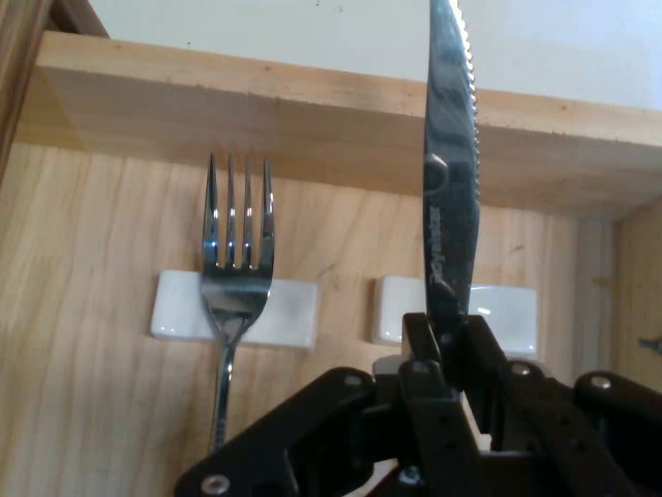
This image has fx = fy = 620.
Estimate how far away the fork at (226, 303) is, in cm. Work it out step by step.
True span ≈ 2.8 cm
Endpoints: (201, 302), (264, 305)
Apparent span = √((264 − 201)² + (305 − 302)²) = 63 px
Distance = focal length × true span ÷ apparent span = 620 × 2.8 ÷ 63 = 27.6 cm
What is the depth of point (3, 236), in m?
0.308
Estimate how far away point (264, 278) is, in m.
0.280
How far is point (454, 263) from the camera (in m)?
0.172
